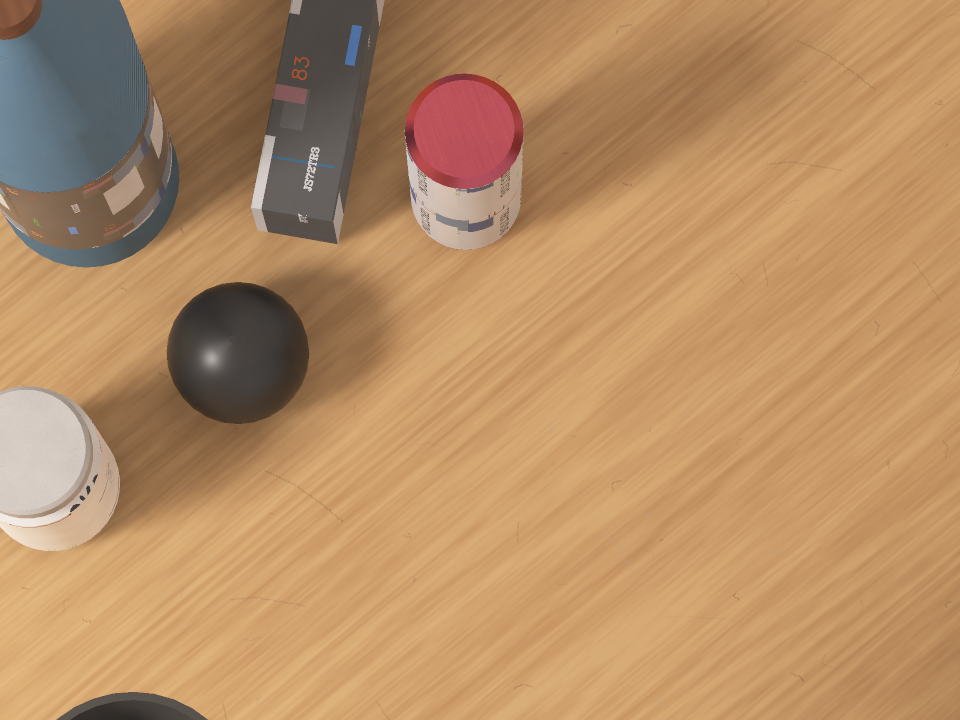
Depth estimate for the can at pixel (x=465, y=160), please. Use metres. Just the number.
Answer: 1.55
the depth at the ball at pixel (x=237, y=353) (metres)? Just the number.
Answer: 1.60
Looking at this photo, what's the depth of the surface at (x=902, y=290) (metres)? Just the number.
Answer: 1.67
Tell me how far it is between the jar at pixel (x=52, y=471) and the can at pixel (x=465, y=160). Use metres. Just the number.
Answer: 0.23
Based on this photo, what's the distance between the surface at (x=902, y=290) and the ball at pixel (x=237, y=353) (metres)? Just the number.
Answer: 0.32
